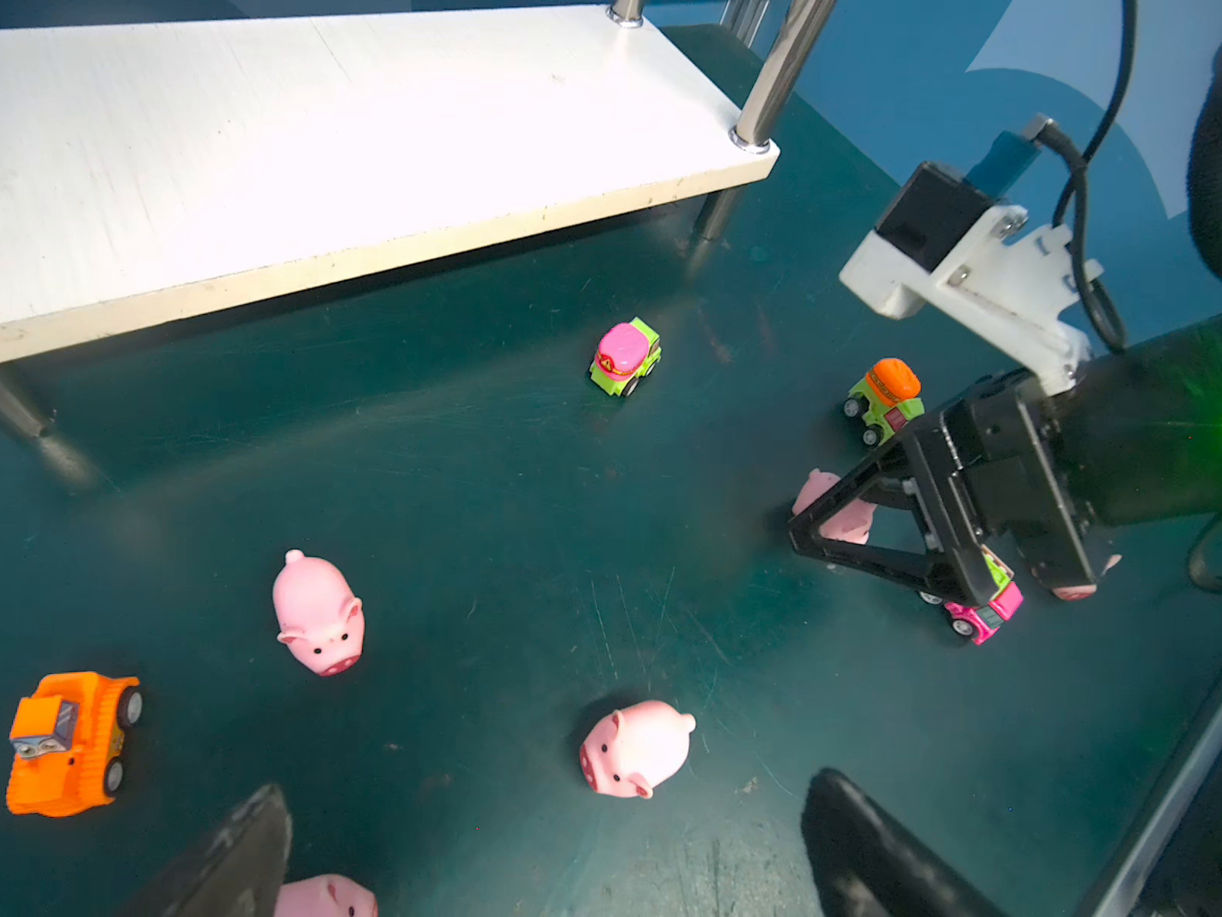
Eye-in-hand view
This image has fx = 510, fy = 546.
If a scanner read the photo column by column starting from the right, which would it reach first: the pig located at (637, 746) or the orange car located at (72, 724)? The pig
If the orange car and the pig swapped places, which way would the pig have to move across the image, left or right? Left
